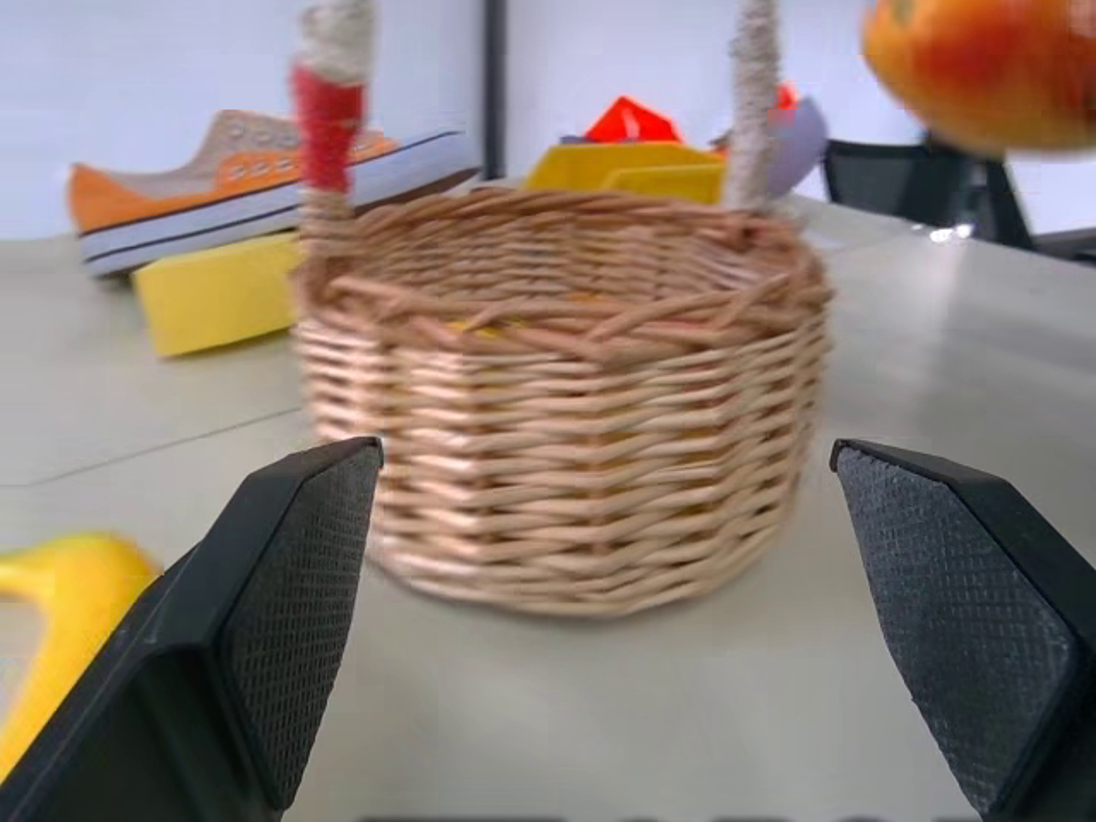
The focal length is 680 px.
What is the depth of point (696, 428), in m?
0.20
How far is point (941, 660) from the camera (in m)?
0.08
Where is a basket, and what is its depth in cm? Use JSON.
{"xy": [584, 369], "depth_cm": 17.9}
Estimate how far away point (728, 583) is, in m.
0.23
